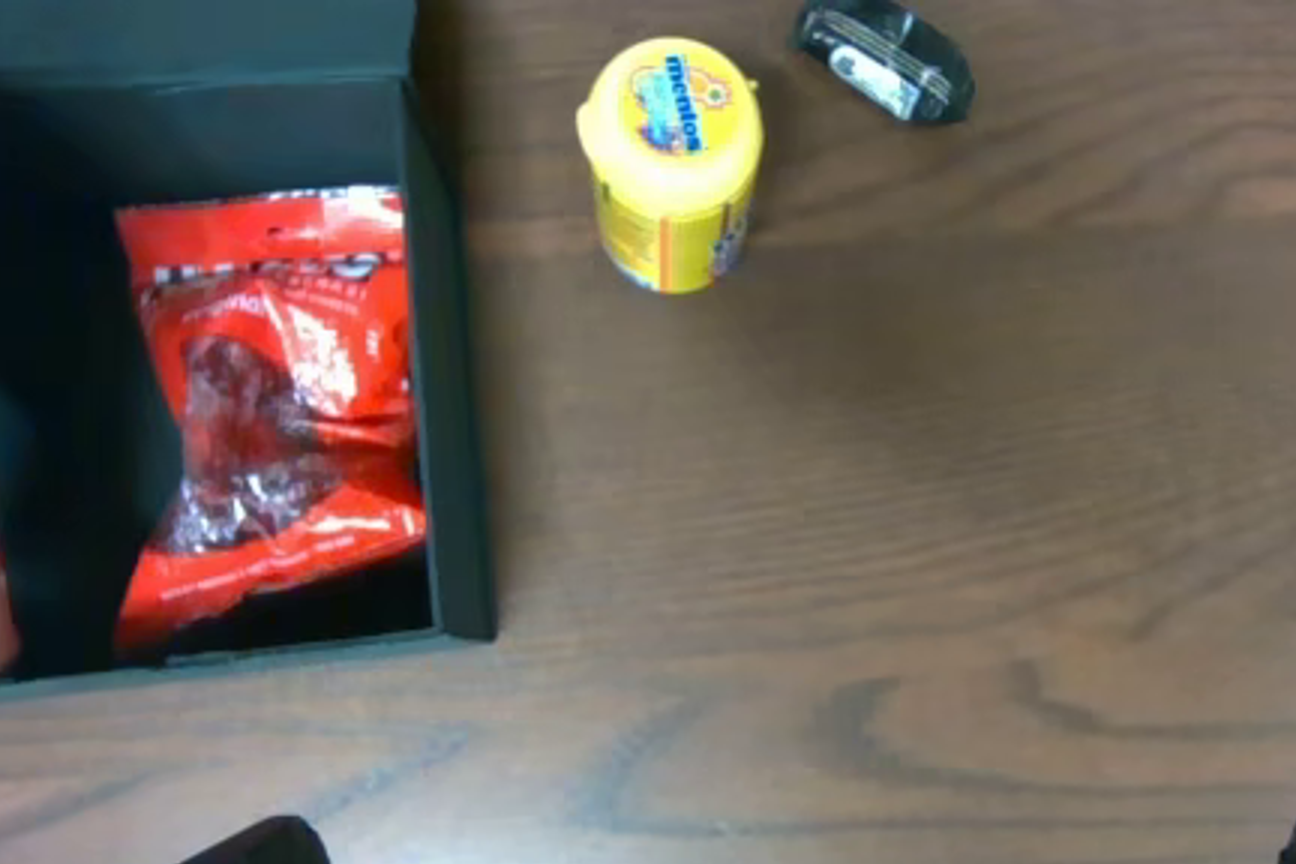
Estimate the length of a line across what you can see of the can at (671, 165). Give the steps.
Actual size ≈ 5.4 cm
Edges: (594, 181), (759, 148)
Size in pixels = sqrt((759 - 594)^2 + (181 - 148)^2) = 168 px
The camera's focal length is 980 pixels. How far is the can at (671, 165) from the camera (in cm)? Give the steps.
Depth = focal length * actual size / size in pixels = 980 * 5.4 / 168 = 31.5 cm
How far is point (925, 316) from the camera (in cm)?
40.4
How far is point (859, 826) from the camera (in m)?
0.372
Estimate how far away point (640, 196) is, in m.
0.310
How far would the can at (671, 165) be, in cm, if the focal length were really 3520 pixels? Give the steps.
Depth = focal length * actual size / size in pixels = 3520 * 5.4 / 168 = 113.1 cm
